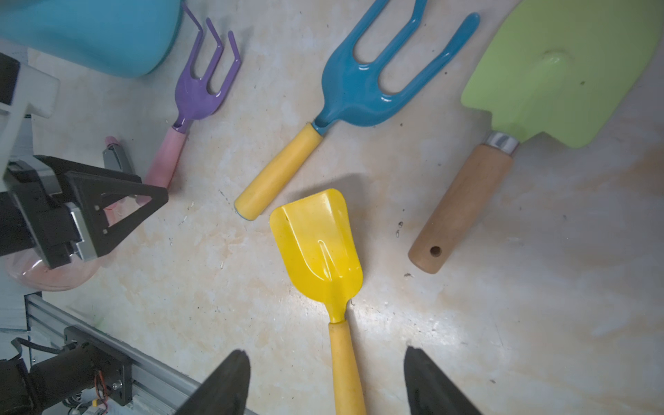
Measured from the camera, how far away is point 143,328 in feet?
1.100

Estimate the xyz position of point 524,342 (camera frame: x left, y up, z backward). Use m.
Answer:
(-0.127, -0.073, -0.148)

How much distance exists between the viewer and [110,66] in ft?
0.797

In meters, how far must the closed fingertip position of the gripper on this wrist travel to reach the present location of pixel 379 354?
0.116

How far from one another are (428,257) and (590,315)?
9.4 cm

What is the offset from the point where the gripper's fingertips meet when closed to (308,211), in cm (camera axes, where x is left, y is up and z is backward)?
(1.5, 5.6, -9.3)

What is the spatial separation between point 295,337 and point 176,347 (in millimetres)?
190

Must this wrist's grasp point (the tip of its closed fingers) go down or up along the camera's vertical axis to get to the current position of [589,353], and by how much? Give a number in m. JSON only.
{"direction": "down", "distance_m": 0.022}

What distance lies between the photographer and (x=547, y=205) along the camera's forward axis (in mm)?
140

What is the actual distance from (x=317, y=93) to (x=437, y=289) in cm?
17.5

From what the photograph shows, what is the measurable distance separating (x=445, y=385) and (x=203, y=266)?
27.2 cm

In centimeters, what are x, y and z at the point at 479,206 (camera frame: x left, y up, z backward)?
(-9.1, 0.7, -13.8)

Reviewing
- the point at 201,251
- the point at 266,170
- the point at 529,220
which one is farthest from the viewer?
the point at 201,251

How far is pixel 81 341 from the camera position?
396 mm

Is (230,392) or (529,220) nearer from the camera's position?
(230,392)

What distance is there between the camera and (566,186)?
136 mm

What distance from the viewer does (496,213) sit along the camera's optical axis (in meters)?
0.151

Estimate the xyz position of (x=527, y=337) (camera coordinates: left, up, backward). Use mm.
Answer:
(-128, -70, -148)

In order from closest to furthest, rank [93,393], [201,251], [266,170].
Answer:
[266,170], [201,251], [93,393]

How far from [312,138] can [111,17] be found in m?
0.203

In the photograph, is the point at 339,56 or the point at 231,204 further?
the point at 231,204

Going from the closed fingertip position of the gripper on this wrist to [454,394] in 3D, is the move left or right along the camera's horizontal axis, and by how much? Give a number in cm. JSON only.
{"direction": "right", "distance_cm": 3.7}

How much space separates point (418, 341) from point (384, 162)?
5.07 inches

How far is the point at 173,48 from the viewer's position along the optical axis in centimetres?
27.1

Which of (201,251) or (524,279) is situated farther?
(201,251)

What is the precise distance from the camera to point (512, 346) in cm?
15.1

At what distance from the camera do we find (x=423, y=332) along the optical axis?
6.86 inches
